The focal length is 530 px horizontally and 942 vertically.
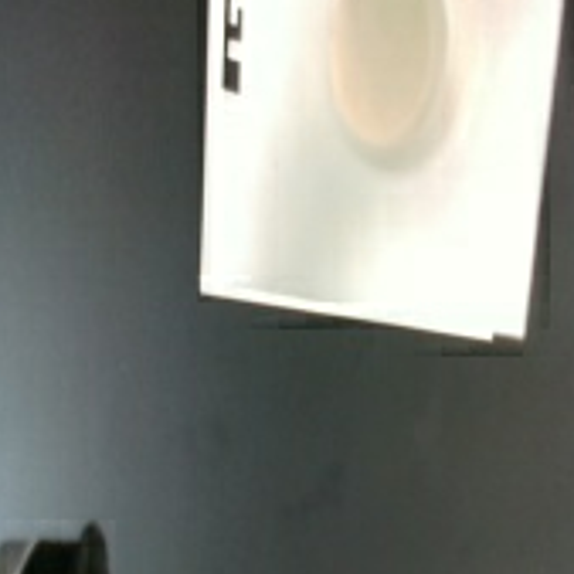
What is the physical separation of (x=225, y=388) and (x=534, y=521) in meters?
0.10

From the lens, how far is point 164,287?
16.6 centimetres

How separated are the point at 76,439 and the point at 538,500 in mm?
149

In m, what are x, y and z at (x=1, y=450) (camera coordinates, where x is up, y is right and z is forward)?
(-0.029, -0.090, 0.175)

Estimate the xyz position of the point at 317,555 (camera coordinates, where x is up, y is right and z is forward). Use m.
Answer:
(-0.050, 0.010, 0.176)

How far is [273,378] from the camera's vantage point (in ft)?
0.55

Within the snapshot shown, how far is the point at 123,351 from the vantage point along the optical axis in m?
0.17

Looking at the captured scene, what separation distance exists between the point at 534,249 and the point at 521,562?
5.9cm

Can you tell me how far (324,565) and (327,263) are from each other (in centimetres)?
5.7

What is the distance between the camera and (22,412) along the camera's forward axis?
0.567ft

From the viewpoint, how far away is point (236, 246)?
164 millimetres

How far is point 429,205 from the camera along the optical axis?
6.28 inches

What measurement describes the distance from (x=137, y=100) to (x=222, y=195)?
0.03 meters

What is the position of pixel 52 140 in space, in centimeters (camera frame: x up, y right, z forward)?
(2.4, -6.9, 16.2)

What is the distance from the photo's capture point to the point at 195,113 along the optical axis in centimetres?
15.9

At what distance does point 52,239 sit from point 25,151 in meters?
0.02

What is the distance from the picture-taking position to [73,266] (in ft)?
0.55

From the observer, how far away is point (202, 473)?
17.4 cm
